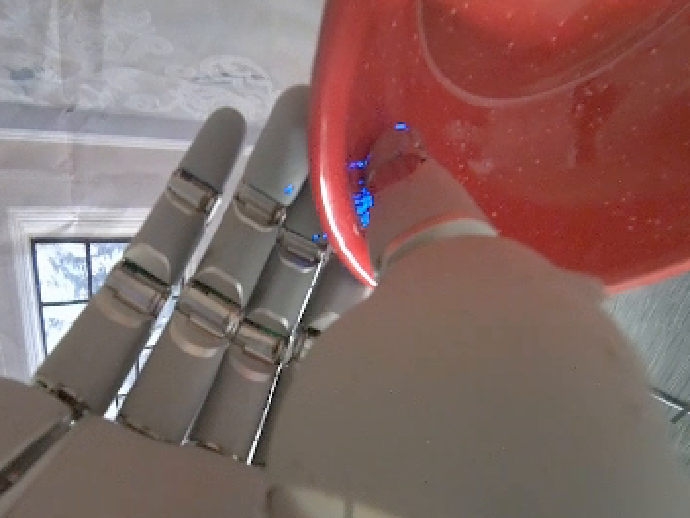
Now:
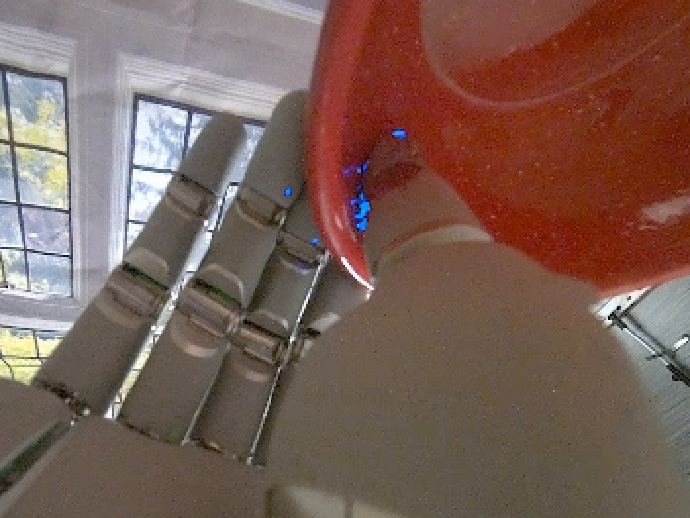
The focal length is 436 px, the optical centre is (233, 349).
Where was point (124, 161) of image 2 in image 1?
[32, 303]
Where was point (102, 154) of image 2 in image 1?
[9, 300]
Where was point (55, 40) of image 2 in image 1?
out of view
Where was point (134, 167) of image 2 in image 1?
[43, 306]
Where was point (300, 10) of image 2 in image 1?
[167, 143]
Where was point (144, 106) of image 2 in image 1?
[41, 248]
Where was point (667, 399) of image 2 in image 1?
hidden
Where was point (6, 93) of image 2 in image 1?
out of view
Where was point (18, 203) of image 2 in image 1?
out of view
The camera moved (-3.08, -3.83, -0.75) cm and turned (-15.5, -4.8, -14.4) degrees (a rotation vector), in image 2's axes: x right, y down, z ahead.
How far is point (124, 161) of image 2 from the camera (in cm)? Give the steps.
In image 1: (32, 303)
Lens distortion: small, but non-square pixels can throw off triangulation
Depth by eye ≈ 47.0 cm
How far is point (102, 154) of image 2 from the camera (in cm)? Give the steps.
In image 1: (9, 300)
Lens distortion: small, but non-square pixels can throw off triangulation
Depth by eye ≈ 46.1 cm
